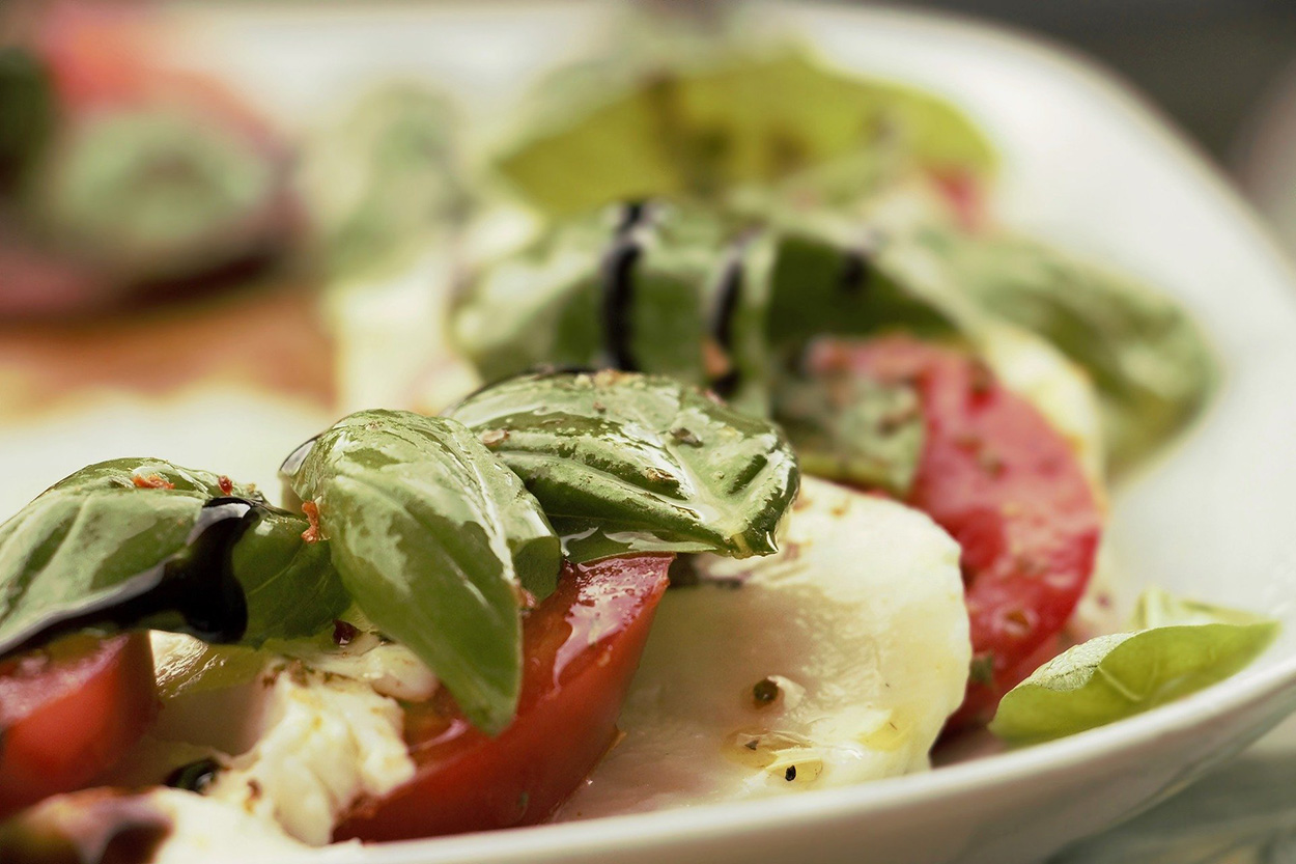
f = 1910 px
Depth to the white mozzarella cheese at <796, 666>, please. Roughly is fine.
The camera depth at the white mozzarella cheese at <796, 666> is 19 cm.
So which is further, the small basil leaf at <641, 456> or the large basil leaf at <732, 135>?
Between the small basil leaf at <641, 456> and the large basil leaf at <732, 135>, the object deeper in the scene is the large basil leaf.
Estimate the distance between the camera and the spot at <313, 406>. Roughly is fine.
Seen from the camera, the spot at <313, 406> lies at a depth of 28 cm.
